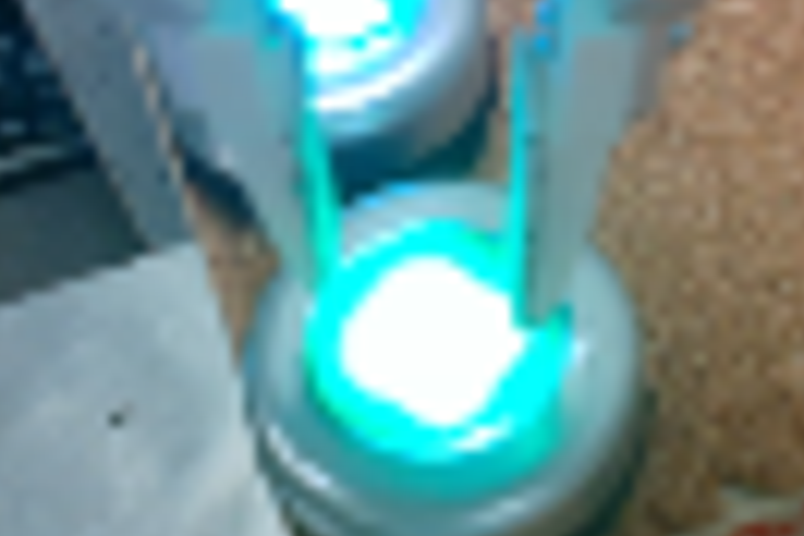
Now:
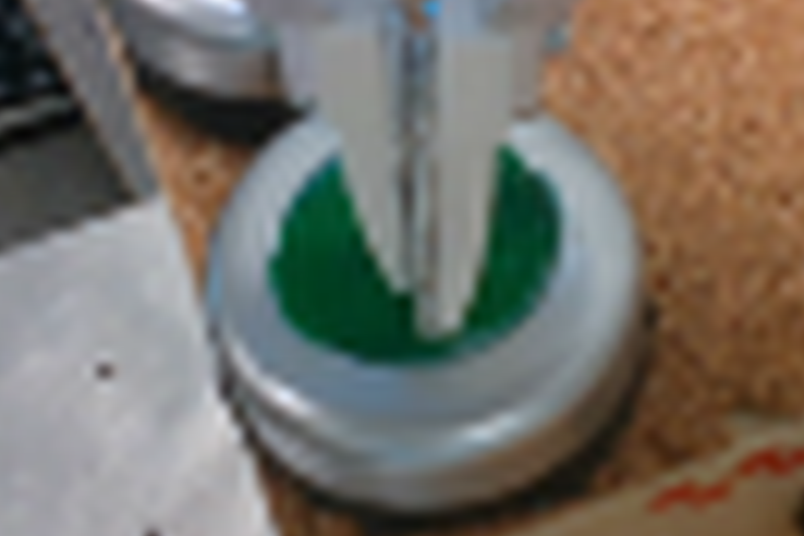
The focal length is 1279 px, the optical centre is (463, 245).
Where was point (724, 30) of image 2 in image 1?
[722, 134]
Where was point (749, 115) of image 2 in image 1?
[743, 213]
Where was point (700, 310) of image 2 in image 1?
[696, 393]
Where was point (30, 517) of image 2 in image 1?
out of view
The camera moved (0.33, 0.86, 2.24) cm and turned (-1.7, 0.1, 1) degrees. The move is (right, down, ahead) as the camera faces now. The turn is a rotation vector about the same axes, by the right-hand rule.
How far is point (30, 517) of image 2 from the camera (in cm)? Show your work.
In image 1: out of view, so can't triangulate
Depth ≈ 67.6 cm
